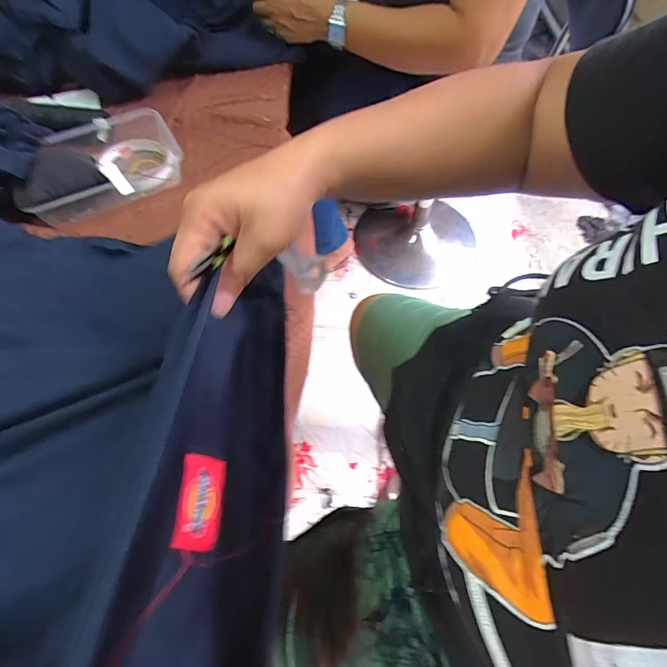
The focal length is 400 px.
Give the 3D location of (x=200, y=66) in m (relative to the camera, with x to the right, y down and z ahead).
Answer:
(-0.196, -0.395, 0.591)

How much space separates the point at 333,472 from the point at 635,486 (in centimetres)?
85.0

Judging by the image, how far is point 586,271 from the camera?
20.9 cm

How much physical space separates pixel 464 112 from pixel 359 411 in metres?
0.83

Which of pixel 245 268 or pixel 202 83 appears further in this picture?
pixel 202 83

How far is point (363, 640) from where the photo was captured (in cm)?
34.7

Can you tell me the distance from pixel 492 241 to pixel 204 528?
50.93 inches

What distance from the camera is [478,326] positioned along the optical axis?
0.37 metres

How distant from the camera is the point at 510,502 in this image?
9.02 inches

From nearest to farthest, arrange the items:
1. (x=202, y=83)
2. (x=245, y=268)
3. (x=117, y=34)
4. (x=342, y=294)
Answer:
(x=245, y=268)
(x=117, y=34)
(x=202, y=83)
(x=342, y=294)

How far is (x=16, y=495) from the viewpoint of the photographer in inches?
9.34

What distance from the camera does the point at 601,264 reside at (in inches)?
8.07

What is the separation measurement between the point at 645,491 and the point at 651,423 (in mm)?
26

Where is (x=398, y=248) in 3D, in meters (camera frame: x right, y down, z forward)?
(0.197, -0.256, 1.214)

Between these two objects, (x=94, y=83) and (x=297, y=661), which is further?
(x=94, y=83)

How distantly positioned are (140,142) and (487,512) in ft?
1.79

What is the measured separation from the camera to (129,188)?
429 millimetres

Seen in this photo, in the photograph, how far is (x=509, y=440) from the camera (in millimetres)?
243

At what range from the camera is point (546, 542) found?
0.19m

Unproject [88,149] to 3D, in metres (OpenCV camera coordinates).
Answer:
(-0.304, -0.228, 0.498)

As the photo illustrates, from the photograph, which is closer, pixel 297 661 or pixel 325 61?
pixel 297 661

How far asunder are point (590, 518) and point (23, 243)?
486mm

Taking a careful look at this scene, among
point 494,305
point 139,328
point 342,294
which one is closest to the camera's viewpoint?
point 139,328
